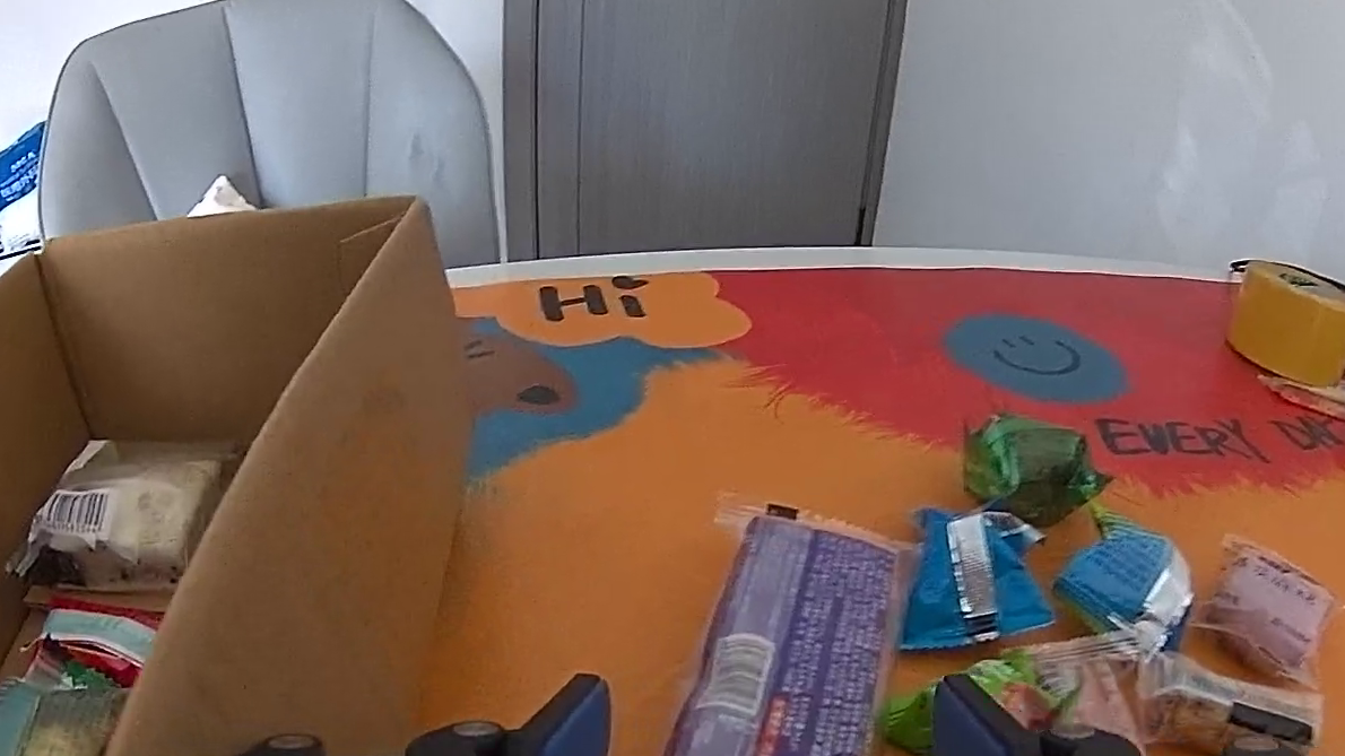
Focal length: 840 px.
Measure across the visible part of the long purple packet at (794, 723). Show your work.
Real span ≈ 4.2 cm
Edges: (687, 699), (871, 741)
Span in pixels = sqrt((871 - 687)^2 + (741 - 699)^2) = 189 px
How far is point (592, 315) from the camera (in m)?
0.384
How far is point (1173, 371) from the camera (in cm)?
40.5
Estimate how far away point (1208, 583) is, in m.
0.270
